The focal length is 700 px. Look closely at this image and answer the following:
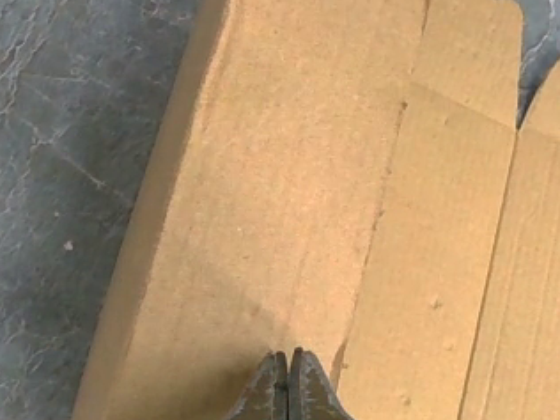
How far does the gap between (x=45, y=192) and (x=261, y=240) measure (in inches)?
4.04

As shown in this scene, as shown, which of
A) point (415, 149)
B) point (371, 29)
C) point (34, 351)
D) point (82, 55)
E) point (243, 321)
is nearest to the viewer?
point (243, 321)

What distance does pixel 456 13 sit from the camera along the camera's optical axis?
0.290 meters

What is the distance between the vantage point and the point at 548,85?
303mm

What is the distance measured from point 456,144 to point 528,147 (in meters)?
0.036

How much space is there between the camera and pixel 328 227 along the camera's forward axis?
16.0 cm

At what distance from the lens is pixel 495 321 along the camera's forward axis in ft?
0.898

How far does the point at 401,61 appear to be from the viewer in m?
0.175

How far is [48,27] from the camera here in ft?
0.773

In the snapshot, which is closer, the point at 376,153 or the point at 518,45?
the point at 376,153

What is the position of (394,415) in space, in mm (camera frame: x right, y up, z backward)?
(42, -76, -250)

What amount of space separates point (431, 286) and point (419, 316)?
0.52 inches

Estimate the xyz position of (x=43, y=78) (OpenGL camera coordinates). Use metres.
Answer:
(-0.077, 0.042, -0.232)

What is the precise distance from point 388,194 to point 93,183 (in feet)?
0.356

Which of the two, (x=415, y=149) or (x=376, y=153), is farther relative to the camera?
(x=415, y=149)

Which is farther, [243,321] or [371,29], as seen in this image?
[371,29]

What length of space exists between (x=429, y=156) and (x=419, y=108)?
1.9cm

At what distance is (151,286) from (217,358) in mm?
20

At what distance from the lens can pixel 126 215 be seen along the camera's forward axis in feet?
0.767

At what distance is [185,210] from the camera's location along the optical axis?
14.8cm

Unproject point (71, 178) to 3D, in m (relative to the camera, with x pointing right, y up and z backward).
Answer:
(-0.068, 0.010, -0.230)

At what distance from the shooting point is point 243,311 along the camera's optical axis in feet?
0.487

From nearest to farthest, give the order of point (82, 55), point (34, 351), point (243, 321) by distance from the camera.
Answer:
point (243, 321), point (34, 351), point (82, 55)
